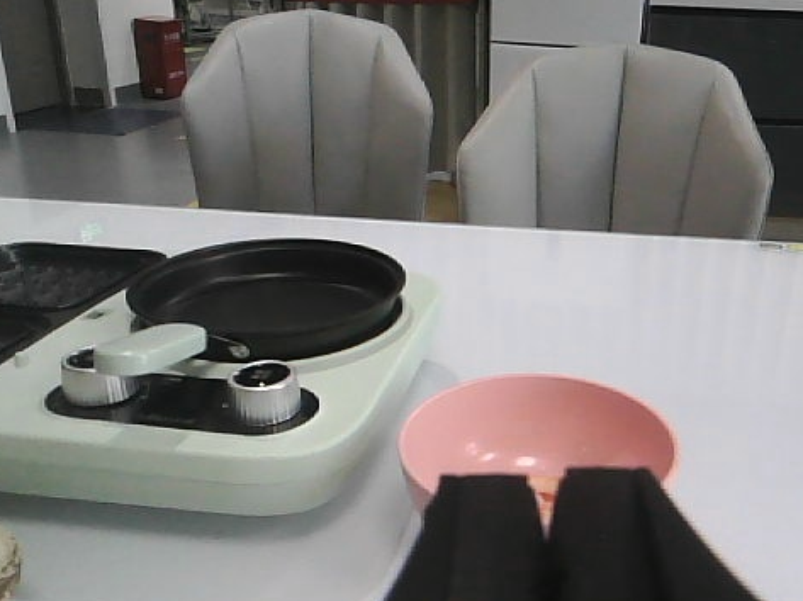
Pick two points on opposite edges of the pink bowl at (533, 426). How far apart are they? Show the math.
Real size ≈ 12.9 cm
Opposite edges: (399, 446), (674, 446)
Size in pixels = 674 - 399 = 275 px
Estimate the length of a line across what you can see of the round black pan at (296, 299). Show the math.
Real size ≈ 15.5 cm
Opposite edges: (128, 299), (398, 299)
Size in pixels = 398 - 128 = 270 px
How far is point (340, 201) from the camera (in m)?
1.807
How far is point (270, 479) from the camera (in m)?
0.376
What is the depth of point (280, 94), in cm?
174.0
